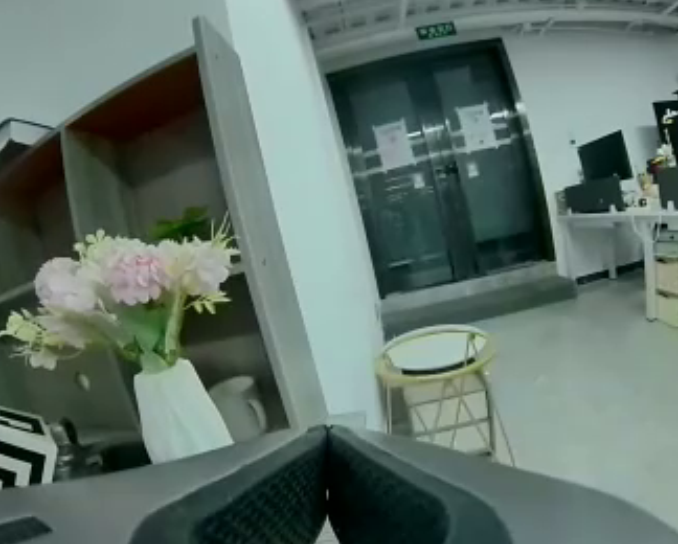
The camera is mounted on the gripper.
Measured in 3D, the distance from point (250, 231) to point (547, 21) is 406.3 cm.
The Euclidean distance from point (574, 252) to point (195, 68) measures 367.6 cm.
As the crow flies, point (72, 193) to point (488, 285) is 330.6 cm.
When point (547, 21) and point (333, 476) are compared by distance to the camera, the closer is point (333, 476).
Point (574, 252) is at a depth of 289.3 cm.
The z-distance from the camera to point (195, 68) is 35.9 cm.
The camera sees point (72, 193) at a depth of 37.2 cm.
